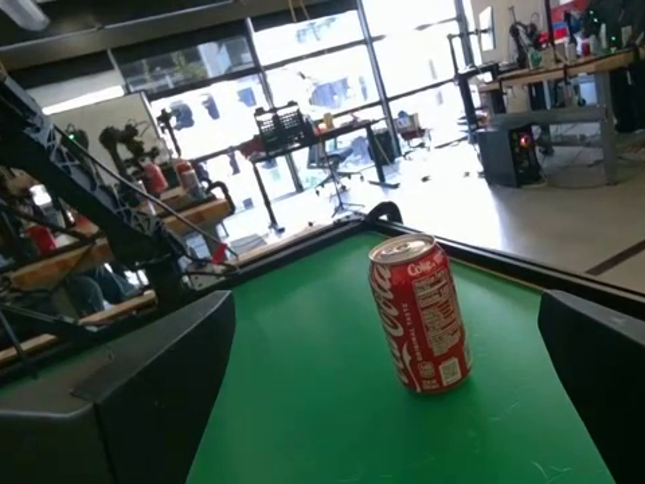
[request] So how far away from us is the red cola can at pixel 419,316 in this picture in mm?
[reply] 320
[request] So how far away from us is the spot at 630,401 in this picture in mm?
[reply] 80
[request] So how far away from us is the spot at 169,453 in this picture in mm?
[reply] 74
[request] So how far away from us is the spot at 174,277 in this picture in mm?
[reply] 679
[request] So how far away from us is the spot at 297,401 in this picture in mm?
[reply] 398
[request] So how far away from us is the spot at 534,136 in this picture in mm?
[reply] 3404
